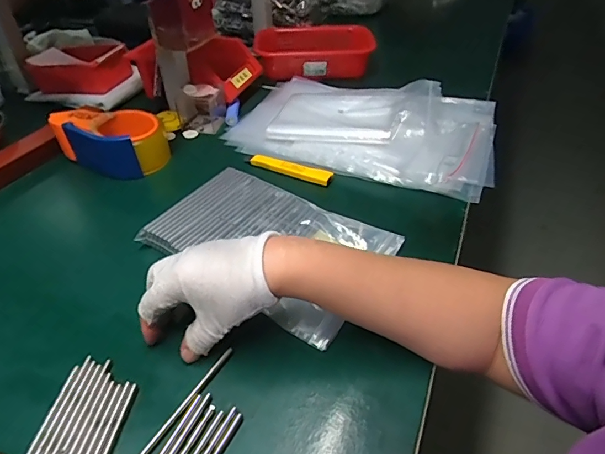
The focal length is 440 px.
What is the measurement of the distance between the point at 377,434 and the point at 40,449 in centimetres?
24.1

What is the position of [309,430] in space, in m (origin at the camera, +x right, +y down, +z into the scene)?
(0.005, 0.150, 0.324)

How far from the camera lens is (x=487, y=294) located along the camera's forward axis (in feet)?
1.13

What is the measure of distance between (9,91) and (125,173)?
39.8 centimetres

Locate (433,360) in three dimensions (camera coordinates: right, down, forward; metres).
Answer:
(0.106, 0.108, 0.354)

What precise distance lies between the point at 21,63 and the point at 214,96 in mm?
363

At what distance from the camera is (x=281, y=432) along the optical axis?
0.33 meters

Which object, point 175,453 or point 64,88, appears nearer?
point 175,453

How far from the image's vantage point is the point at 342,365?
1.178ft

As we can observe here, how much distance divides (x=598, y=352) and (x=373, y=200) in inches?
12.71

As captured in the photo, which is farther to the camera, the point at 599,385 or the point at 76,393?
the point at 76,393

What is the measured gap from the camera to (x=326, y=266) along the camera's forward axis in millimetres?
330

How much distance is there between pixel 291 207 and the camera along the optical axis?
493 mm

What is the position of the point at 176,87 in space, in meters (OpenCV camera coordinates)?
(-0.186, -0.205, 0.647)

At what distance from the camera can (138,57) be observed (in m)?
0.68

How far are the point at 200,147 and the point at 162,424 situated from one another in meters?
0.40

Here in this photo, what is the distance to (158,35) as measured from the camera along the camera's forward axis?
588 millimetres

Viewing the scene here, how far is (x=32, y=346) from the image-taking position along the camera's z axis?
0.39 meters

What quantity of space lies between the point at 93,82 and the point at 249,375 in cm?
58.2

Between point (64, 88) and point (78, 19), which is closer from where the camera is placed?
point (64, 88)

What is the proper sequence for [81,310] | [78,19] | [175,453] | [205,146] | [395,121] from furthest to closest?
[78,19], [205,146], [395,121], [81,310], [175,453]

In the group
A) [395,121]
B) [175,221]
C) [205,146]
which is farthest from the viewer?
[205,146]

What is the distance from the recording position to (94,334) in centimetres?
39.2
